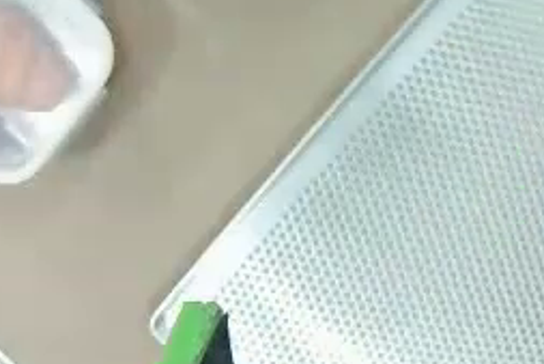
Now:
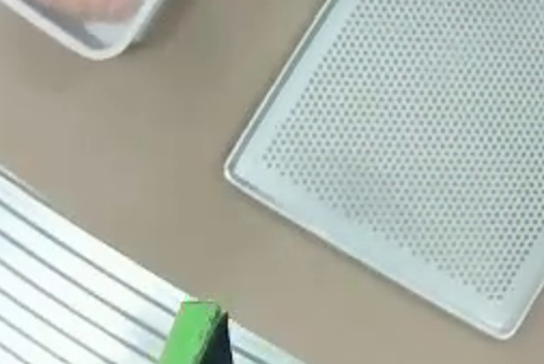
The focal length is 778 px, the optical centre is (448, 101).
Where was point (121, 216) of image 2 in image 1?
[30, 342]
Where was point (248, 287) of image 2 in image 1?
out of view
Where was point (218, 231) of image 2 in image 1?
out of view
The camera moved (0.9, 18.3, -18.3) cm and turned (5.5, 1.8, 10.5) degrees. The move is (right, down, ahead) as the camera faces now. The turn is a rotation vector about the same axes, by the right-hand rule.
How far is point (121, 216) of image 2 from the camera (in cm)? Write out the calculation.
Same point in image 1: (30, 342)
Lens distortion: too large to triangulate
Estimated depth ≈ 66.8 cm
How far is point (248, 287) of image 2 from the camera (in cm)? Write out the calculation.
Same point in image 1: out of view, so can't triangulate
Estimated depth ≈ 68.1 cm
